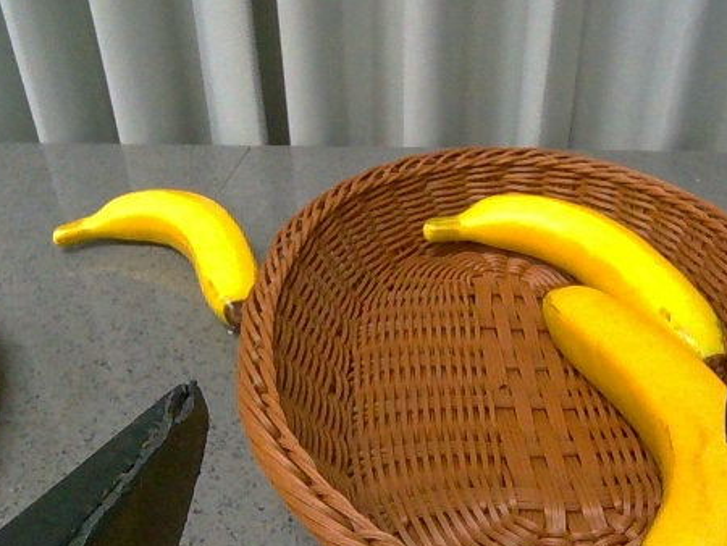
Question: Which has the lower depth value, the point at column 218, row 39 or the point at column 669, row 359?
Options: the point at column 669, row 359 | the point at column 218, row 39
Answer: the point at column 669, row 359

Question: Checking: how far is the point at column 669, row 359 from the point at column 614, row 126?
Options: 43.1 cm | 23.6 cm
Answer: 43.1 cm

Question: Range to the point at column 451, row 218?
Options: 168.9 cm | 41.1 cm | 83.4 cm | 20.3 cm
Answer: 41.1 cm

Question: I need the actual distance from the point at column 640, row 10 to the point at column 668, row 380, not the on-screen one.
Options: 45.0 cm | 67.0 cm
Answer: 45.0 cm

Question: How far is the point at column 668, row 380 from me, looking through this camera?
Options: 12.1 cm | 2.5 cm | 26.6 cm | 5.5 cm
Answer: 26.6 cm

Question: How far is the point at column 640, row 10 from where the picture was taken?
Options: 58.2 cm | 84.7 cm
Answer: 58.2 cm

Question: If you stretched a string from the point at column 451, row 218 straight to the point at column 218, row 39, how long would it be?
Options: 22.2 cm | 49.0 cm | 33.0 cm | 72.7 cm
Answer: 33.0 cm

